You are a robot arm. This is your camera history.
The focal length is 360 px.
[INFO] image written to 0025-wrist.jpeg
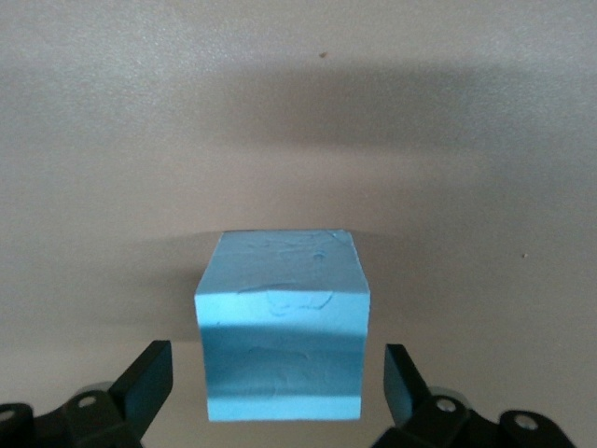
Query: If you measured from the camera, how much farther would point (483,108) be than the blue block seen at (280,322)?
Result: Point (483,108) is 3.2 centimeters farther back.
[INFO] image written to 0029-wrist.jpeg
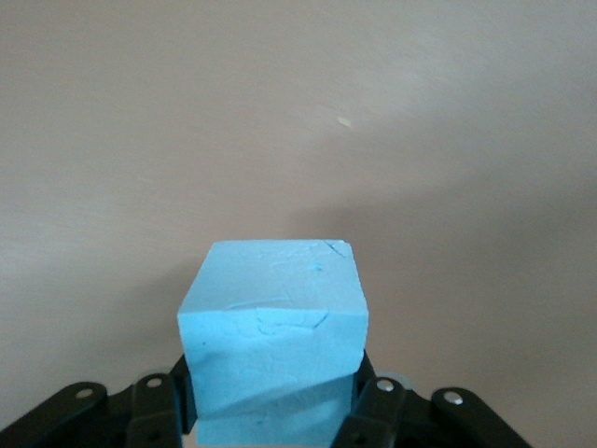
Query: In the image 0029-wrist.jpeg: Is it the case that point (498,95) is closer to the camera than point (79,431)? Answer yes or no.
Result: no
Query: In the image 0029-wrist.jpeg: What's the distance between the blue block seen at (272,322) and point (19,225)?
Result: It's about 22.2 centimeters.
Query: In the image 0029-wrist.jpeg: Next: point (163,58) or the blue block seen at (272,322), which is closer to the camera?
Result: That would be the blue block seen at (272,322).
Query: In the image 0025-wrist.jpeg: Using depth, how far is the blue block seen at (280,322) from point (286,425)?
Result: Around 12.4 centimeters.
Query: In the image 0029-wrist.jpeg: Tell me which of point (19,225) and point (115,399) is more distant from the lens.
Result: It would be point (19,225).
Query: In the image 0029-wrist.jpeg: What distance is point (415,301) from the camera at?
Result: I'd estimate 28.8 centimeters.
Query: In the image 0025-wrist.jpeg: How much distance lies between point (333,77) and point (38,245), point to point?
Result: Close to 15.2 centimeters.
